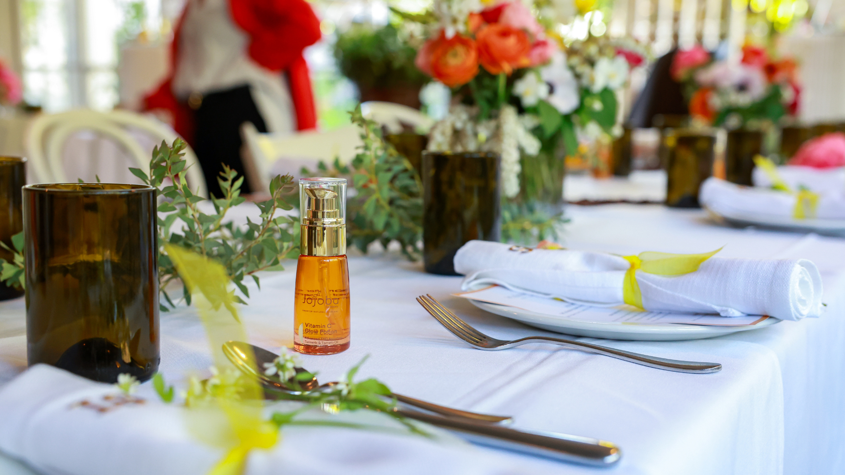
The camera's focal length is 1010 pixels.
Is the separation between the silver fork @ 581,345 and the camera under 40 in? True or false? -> True
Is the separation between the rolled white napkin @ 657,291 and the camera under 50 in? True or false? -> True
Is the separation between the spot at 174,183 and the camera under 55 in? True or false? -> True
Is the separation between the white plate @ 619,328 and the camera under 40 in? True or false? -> True
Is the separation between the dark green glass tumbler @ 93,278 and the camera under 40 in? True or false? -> True
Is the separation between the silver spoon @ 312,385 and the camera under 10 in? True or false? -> False
